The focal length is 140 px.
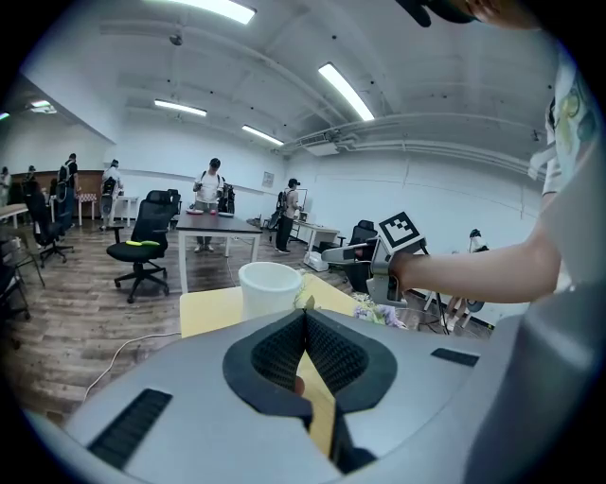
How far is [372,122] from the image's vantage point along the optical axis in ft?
8.551

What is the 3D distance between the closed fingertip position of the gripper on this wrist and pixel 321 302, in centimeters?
51.2

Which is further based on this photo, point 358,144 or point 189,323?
point 358,144

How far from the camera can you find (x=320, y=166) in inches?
186.62

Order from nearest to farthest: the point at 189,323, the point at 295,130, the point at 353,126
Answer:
1. the point at 189,323
2. the point at 353,126
3. the point at 295,130

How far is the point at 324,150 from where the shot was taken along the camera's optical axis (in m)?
4.047

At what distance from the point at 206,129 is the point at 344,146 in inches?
174.38

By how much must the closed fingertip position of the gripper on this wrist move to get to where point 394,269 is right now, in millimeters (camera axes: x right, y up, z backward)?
(150, 2, -111)

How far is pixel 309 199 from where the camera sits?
198.08 inches

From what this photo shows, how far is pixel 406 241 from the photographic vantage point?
8.05 inches

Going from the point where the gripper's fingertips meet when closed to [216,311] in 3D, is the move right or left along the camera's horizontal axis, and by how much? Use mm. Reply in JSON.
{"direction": "left", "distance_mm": 286}

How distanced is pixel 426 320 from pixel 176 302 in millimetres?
3463

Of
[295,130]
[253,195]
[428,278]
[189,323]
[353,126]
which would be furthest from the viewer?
[253,195]

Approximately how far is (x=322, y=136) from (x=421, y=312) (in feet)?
15.372

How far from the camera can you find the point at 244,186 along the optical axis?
5223 millimetres

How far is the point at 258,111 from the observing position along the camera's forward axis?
3.161m

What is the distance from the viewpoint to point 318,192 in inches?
186.76

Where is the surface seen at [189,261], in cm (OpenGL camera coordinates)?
(-189.3, -35.6, -204.4)

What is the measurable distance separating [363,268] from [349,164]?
454.3 centimetres

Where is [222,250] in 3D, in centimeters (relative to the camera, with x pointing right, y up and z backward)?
(-168.5, -22.5, -278.0)

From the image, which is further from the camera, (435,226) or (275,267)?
(435,226)

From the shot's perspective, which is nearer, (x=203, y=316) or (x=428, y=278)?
(x=428, y=278)

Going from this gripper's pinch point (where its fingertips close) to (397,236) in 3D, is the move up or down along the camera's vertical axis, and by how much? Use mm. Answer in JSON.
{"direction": "up", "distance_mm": 59}

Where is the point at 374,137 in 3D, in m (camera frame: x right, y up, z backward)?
(1.848, 2.651, -3.004)

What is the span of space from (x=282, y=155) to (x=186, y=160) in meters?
3.851

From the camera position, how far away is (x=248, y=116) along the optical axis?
339.3 cm

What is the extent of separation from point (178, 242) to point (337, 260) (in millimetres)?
3603
